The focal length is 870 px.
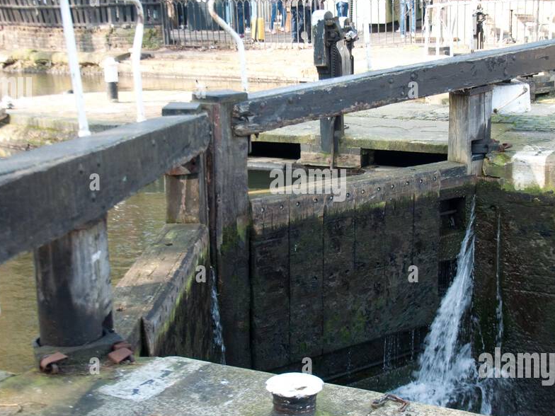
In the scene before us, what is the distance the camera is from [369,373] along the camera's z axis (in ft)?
24.4

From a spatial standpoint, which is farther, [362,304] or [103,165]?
[362,304]

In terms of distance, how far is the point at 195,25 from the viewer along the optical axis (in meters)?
21.2

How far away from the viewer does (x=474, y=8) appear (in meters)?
12.5

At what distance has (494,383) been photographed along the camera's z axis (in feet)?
25.2

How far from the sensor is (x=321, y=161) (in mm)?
8807

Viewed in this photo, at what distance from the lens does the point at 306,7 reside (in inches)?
770

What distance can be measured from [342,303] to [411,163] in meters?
2.47

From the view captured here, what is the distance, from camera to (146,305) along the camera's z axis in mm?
4773

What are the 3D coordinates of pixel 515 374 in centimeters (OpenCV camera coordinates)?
(211, 148, 764)

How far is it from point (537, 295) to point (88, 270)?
15.2 ft

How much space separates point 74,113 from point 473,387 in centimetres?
562

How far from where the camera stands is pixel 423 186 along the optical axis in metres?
7.45

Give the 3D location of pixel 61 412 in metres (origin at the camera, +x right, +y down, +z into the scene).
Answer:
(-0.91, 0.86, 3.68)

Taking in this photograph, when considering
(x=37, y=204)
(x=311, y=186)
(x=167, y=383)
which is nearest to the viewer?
(x=37, y=204)

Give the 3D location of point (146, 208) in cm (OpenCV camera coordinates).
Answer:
(-136, 0, 912)

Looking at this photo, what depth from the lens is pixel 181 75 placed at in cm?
1724

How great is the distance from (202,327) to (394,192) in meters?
2.23

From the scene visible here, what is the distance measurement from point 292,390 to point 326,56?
219 inches

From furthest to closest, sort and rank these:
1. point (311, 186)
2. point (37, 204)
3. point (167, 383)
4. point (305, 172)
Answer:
point (305, 172) → point (311, 186) → point (167, 383) → point (37, 204)

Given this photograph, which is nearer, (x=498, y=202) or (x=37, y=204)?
(x=37, y=204)

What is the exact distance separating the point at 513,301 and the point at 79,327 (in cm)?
459

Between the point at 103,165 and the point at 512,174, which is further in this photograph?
the point at 512,174
